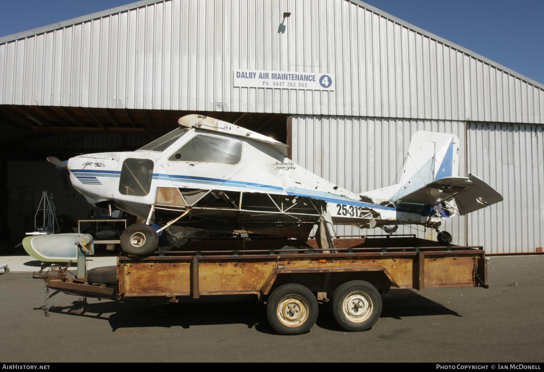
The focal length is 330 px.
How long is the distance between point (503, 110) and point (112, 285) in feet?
42.6

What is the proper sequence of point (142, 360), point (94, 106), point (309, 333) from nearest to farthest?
point (142, 360), point (309, 333), point (94, 106)

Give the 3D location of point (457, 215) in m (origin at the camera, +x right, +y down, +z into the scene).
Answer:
(6.35, 1.03, 11.29)

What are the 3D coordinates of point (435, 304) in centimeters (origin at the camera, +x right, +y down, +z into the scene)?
(323, 235, 652)

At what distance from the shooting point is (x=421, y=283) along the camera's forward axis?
17.1ft

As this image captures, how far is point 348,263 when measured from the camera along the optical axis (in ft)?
16.9

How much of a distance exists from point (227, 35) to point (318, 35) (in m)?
2.93

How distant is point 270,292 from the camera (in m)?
5.21

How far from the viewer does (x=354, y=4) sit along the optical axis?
10.9 metres

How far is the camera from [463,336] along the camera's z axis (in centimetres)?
482

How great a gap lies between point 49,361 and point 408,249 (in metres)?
6.44

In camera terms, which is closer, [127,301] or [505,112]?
[127,301]

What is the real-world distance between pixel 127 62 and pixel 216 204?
21.0ft

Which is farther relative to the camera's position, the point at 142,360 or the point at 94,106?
the point at 94,106

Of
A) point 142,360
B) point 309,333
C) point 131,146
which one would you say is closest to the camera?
point 142,360

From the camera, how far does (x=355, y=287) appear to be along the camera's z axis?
4.98 metres

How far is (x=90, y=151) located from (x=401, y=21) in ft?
51.6

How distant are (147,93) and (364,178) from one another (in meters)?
7.25

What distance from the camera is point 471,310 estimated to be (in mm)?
6141

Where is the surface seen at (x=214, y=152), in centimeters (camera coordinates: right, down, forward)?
(-103, -60, 590)

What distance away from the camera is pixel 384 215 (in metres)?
6.65

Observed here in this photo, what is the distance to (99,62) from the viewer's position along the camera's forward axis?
977 centimetres

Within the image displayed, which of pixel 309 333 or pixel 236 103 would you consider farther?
pixel 236 103
